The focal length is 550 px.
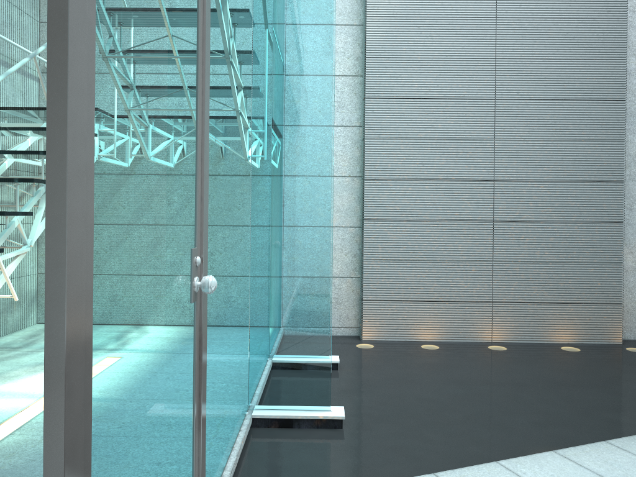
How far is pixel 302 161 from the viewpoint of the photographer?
8.26ft

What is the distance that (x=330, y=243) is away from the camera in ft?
8.26

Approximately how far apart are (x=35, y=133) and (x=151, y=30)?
2.46 meters

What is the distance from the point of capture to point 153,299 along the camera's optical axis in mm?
1118

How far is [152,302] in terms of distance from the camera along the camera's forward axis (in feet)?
3.64

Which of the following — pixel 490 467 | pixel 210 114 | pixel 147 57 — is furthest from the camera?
pixel 490 467

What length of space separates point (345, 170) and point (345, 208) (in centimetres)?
31

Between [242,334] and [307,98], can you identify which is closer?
[242,334]

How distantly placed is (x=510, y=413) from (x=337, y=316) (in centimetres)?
190

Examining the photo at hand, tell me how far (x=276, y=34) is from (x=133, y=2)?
1.61 metres

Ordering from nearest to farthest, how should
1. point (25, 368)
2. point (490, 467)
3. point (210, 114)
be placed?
point (210, 114)
point (490, 467)
point (25, 368)

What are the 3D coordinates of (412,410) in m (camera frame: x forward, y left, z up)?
(2.71, -0.47, -0.94)

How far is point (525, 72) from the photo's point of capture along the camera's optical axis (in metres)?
4.20

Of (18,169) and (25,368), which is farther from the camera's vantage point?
(18,169)

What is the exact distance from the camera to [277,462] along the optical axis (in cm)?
213

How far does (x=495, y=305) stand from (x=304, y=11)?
274 cm

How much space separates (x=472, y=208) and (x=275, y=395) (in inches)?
93.0

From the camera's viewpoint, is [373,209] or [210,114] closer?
[210,114]

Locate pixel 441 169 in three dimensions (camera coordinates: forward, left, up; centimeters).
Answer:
(421, -95, 38)

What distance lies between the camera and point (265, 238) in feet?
8.27

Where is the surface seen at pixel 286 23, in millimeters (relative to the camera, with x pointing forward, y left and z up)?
(2513, 143, 896)

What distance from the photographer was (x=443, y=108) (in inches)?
166

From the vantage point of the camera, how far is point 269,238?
2.52 metres
